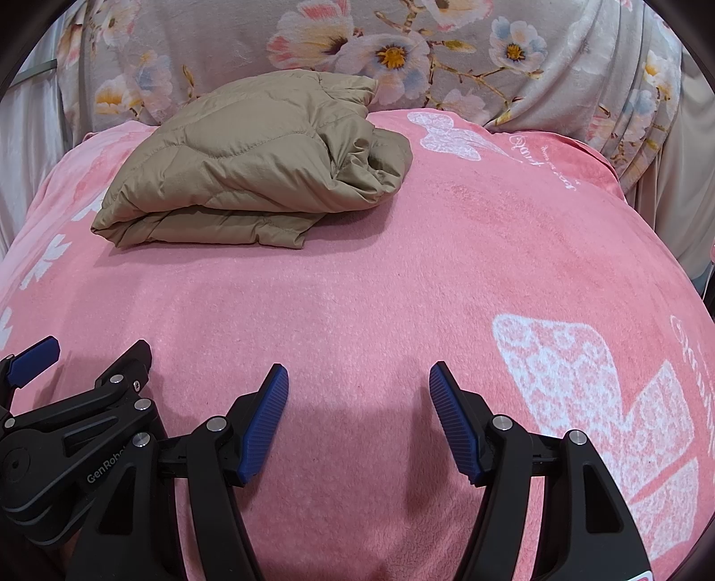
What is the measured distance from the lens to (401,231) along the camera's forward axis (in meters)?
0.223

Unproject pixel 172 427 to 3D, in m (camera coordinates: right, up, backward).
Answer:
(-0.096, -0.066, -0.106)

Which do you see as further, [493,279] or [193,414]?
[493,279]

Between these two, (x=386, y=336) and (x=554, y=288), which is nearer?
(x=386, y=336)

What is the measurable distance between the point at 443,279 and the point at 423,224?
0.232 ft

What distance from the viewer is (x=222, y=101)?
190mm

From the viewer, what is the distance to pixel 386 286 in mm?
178

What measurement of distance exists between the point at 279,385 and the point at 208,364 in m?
0.057

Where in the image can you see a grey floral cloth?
(446,54)

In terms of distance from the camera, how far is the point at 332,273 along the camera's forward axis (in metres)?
0.186

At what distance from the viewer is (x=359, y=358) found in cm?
14.2

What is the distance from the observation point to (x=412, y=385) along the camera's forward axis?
0.435 feet

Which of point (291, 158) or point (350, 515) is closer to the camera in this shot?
point (350, 515)

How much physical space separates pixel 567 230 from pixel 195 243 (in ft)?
1.309

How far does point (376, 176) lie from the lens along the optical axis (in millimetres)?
185

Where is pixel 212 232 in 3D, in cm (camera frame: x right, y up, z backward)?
(-11.5, 5.2, -18.9)

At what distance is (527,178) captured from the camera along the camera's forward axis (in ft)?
1.165

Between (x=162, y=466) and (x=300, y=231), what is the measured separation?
0.180 meters
